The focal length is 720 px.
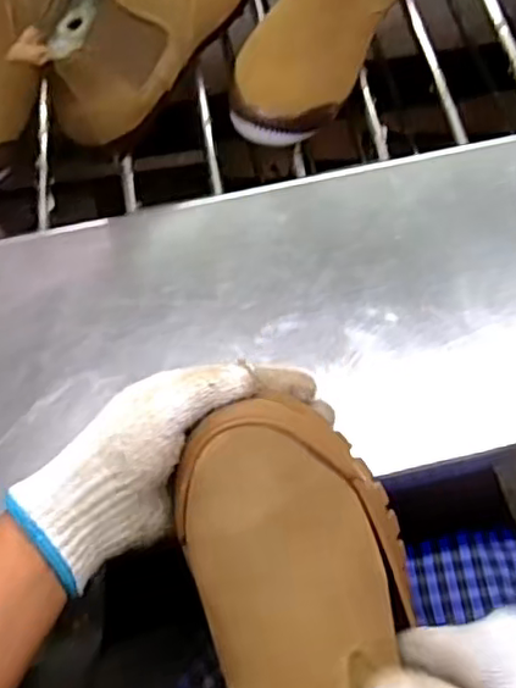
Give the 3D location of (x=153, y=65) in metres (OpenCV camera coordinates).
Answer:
(-0.083, -0.224, 0.578)

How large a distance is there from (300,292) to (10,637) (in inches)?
10.97

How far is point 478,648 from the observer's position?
36.5 centimetres

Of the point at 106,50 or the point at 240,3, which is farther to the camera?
the point at 240,3

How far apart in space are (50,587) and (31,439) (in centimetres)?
12.3

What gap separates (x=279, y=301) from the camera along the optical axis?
0.520 m

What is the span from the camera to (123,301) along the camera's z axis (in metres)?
0.534

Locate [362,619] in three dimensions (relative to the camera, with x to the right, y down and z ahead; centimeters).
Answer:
(5.5, 14.2, 37.8)

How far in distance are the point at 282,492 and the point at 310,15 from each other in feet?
1.285

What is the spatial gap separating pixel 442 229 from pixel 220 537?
28.0 cm

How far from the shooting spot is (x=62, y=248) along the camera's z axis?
56.3cm

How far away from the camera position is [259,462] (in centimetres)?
39.0

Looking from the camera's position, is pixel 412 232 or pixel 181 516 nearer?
pixel 181 516

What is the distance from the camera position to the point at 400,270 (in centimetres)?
52.1

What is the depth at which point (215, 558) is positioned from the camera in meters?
0.390

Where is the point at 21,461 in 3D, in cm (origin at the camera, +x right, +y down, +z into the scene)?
(-15.3, 7.6, 49.1)

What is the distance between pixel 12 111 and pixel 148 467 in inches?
14.35

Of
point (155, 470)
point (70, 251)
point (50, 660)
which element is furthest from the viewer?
point (50, 660)

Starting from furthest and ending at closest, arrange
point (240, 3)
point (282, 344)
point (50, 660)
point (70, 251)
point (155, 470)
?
point (50, 660) > point (240, 3) > point (70, 251) > point (282, 344) > point (155, 470)

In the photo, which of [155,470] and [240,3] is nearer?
[155,470]

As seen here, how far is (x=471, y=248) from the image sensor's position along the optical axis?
1.703 ft

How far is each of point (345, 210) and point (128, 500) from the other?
0.270 metres

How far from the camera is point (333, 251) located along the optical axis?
20.98 inches
